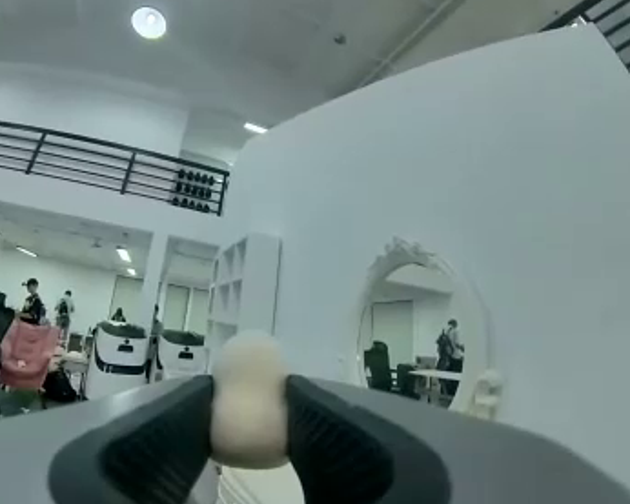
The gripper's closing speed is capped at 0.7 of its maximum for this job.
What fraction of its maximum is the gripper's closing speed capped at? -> The closing speed is capped at 0.7 of its maximum.
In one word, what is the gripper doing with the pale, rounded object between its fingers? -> Holding
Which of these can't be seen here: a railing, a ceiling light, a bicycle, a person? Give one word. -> Bicycle
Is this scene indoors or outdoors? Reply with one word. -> Indoors
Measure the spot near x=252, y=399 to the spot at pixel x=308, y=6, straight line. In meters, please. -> 5.31
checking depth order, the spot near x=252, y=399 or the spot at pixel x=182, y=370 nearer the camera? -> spot near x=252, y=399
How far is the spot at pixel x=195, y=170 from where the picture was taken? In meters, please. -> 3.97
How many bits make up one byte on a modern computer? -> Eight bits
